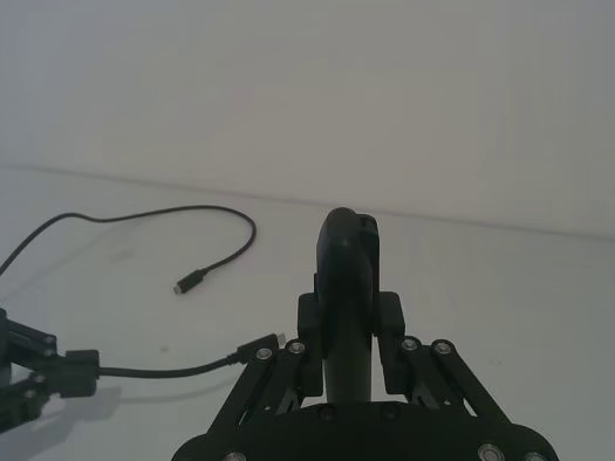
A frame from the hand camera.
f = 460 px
<question>What is the depth value of the point at (516, 432)? Measure in centimetres. Round it. Use a full sentence.</question>
<answer>The depth of the point at (516, 432) is 10 cm.</answer>
<question>Depth estimate for the point at (210, 35), please. Measure in centimetres. Round it. Use a full sentence.</question>
<answer>Along the camera's viewing axis, the point at (210, 35) is 59 cm out.</answer>
<question>How far off is the point at (179, 290) from whoever took this picture? Measure in centimetres. Round it. Use a full sentence.</question>
<answer>The estimated depth of the point at (179, 290) from the camera is 46 cm.</answer>
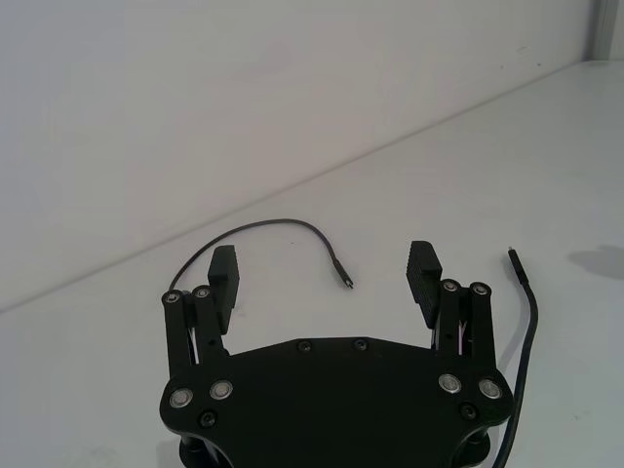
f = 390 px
<question>What is the depth value of the point at (157, 321)? Measure in centimetres. Round it. Use a full sentence.</question>
<answer>The depth of the point at (157, 321) is 42 cm.</answer>
<question>Depth estimate for the point at (602, 191), please. Measure in centimetres. Round it. Use a full sentence.</question>
<answer>Along the camera's viewing axis, the point at (602, 191) is 39 cm out.</answer>
<question>How far off is the point at (599, 69) from whoever took this picture? Measure in centimetres. Round it. Use a full sentence.</question>
<answer>The estimated depth of the point at (599, 69) from the camera is 67 cm.</answer>
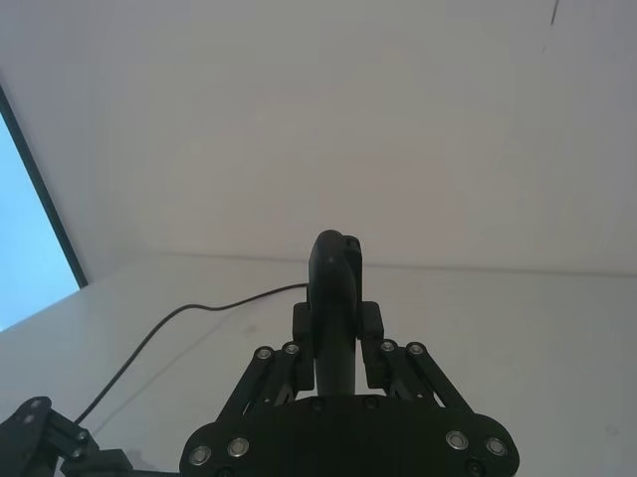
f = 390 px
<question>What is the depth value of the point at (131, 60)? Measure in centimetres. Round it. Use a full sentence.</question>
<answer>The depth of the point at (131, 60) is 66 cm.</answer>
<question>Depth estimate for the point at (172, 23), please. Measure in centimetres. Round it. Use a full sentence.</question>
<answer>Along the camera's viewing axis, the point at (172, 23) is 60 cm out.</answer>
<question>How far off is the point at (341, 335) from whoever took this picture? Measure in centimetres. Round it. Use a full sentence.</question>
<answer>The estimated depth of the point at (341, 335) from the camera is 16 cm.</answer>
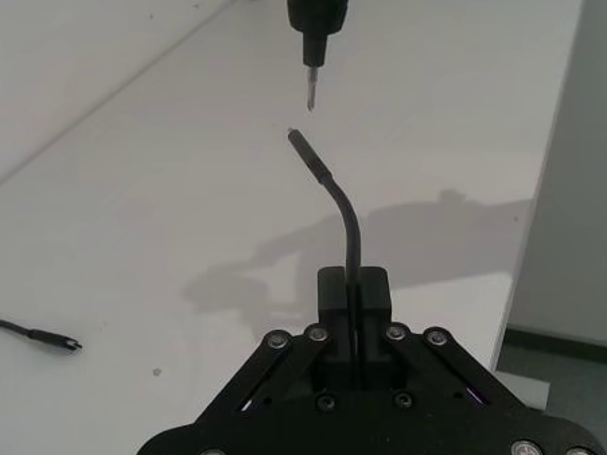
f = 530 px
<question>What is the depth value of the point at (568, 366)? Measure in centimetres. Round it. Use a full sentence.</question>
<answer>The depth of the point at (568, 366) is 116 cm.</answer>
<question>Depth estimate for the point at (513, 195), please. Measure in centimetres. Round it. Use a full sentence.</question>
<answer>Along the camera's viewing axis, the point at (513, 195) is 35 cm out.</answer>
<question>How far off is the point at (400, 245) from whoever took this picture? Measure in centimetres. Round it. Use a full sentence.</question>
<answer>The estimated depth of the point at (400, 245) from the camera is 34 cm.</answer>
